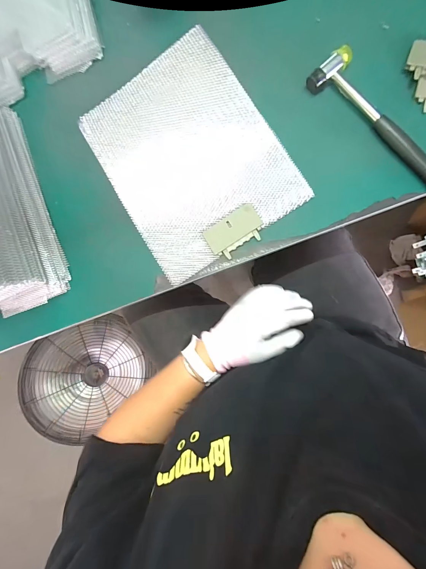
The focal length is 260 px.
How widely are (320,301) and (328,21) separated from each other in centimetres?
42.5

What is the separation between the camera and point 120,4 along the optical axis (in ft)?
1.399

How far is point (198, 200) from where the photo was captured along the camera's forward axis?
41.3 centimetres

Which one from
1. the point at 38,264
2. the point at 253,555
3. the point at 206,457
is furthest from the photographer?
the point at 38,264

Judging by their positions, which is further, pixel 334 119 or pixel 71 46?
pixel 71 46

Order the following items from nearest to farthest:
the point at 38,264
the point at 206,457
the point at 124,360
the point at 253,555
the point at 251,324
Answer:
the point at 253,555
the point at 206,457
the point at 251,324
the point at 38,264
the point at 124,360

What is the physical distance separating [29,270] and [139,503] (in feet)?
1.117

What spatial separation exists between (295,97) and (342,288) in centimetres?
32.5

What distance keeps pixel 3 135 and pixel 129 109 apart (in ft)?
0.711

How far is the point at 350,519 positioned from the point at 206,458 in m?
0.122

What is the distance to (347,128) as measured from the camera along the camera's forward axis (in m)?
0.377

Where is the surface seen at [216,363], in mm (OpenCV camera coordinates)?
(5, 110, 369)

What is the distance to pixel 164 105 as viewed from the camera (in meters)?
0.422

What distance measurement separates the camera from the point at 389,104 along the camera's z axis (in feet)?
1.208

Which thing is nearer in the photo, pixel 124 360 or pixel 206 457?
pixel 206 457

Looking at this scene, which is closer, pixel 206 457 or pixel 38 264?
pixel 206 457

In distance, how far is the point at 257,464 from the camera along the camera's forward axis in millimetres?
230

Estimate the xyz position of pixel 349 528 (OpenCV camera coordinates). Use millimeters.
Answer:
(95, 170, 184)

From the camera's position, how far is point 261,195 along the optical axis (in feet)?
1.287

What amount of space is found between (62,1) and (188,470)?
0.657m

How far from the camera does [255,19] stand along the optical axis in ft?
1.324

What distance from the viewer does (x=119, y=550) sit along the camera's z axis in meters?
0.208

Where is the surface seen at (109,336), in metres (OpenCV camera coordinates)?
(-0.385, 0.192, 0.987)
